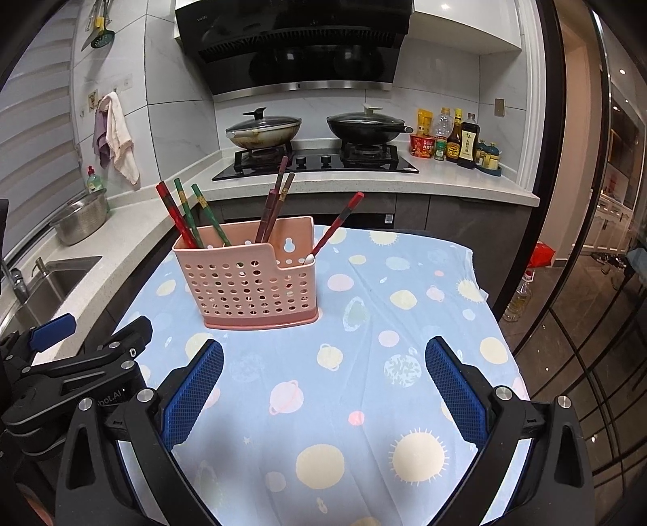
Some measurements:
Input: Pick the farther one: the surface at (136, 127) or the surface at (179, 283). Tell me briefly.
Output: I think the surface at (136, 127).
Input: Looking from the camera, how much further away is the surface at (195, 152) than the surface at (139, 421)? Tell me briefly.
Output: Something like 88.1 cm.
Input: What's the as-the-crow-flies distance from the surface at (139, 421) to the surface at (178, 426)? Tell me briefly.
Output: approx 1.7 cm
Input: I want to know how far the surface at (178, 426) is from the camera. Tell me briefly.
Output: Its depth is about 6.4 cm.
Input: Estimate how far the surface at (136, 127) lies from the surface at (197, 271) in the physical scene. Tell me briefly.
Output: approx 75.8 cm
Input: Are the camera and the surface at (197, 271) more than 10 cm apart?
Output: yes
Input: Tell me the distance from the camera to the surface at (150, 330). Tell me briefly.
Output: I'd say 13.5 cm.
